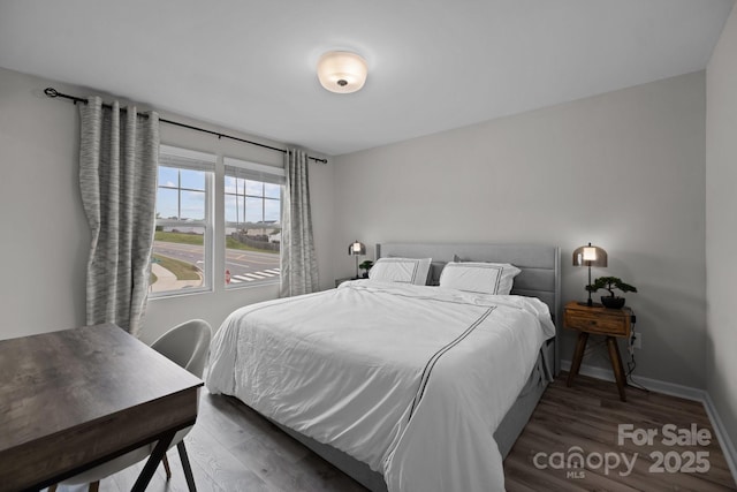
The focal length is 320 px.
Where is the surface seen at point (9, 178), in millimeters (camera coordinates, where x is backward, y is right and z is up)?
(-2385, -2697, 511)

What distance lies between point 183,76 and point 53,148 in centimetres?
122

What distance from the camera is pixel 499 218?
3.37 metres

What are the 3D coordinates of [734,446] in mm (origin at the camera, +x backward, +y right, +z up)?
(-1726, 1989, -1090)

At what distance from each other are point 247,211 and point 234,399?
222 cm

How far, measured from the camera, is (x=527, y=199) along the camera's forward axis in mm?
3186

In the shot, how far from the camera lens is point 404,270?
11.6 ft

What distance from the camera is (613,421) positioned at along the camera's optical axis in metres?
2.15

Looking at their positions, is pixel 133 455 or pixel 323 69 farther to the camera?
pixel 323 69

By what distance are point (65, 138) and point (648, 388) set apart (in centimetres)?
521

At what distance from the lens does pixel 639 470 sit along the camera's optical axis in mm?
1698

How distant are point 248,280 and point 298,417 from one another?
2499mm

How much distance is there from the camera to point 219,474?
1.67 metres

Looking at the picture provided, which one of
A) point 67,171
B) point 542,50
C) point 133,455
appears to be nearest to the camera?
point 133,455

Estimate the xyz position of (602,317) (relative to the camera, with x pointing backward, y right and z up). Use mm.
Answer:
(-2441, 1804, -550)

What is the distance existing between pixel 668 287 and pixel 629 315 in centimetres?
45

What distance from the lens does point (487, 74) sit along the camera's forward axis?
2.46 metres

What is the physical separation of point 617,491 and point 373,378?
1.32m

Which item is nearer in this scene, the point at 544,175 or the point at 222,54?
the point at 222,54

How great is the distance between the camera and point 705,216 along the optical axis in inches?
93.0

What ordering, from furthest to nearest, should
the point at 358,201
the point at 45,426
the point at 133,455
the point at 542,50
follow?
the point at 358,201
the point at 542,50
the point at 133,455
the point at 45,426

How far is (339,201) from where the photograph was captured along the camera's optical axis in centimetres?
488

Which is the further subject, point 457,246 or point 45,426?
point 457,246
